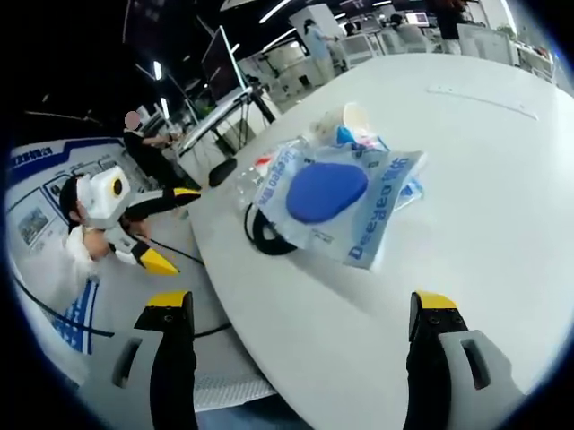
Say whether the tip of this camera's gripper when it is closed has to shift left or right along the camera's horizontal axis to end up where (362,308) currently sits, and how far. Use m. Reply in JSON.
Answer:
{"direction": "right", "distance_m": 0.045}

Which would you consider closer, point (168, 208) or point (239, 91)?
point (168, 208)

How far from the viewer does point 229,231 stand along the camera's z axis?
311 mm

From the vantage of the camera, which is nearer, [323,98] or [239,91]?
[239,91]

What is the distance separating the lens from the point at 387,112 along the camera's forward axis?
1.024ft

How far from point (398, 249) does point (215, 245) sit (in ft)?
0.92

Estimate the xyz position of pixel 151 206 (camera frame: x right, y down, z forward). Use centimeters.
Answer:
(-23.2, -0.6, 23.6)

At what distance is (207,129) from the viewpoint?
1.479 feet

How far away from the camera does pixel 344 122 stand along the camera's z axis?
0.800ft

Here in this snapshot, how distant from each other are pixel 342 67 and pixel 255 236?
3795 millimetres

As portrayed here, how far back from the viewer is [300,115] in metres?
0.52

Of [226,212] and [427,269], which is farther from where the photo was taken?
[226,212]

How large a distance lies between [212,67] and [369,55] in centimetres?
257.0

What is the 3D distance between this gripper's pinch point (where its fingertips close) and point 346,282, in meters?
0.05

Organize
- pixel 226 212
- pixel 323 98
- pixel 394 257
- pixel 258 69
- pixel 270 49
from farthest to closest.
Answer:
pixel 258 69 > pixel 270 49 > pixel 323 98 > pixel 226 212 > pixel 394 257

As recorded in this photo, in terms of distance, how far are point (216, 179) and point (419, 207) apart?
18.04 inches

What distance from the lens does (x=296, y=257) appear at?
0.21 m

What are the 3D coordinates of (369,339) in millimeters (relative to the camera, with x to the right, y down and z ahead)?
(59, 105, 120)

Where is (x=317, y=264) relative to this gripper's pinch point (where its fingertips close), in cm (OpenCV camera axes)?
(0.9, 0.2, 6.5)

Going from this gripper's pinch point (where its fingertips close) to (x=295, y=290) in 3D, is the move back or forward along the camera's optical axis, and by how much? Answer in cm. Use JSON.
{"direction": "forward", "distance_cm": 5.6}

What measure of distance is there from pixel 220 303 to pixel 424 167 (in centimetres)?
32.3

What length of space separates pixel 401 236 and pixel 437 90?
0.40m

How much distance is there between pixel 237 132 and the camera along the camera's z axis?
1836 millimetres

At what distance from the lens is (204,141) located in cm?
155.0

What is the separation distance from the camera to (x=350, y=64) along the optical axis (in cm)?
216.8

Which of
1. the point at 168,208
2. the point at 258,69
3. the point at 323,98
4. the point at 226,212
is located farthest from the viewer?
the point at 258,69

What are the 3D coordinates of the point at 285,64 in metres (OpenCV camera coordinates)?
(-0.286, -3.538, 3.591)
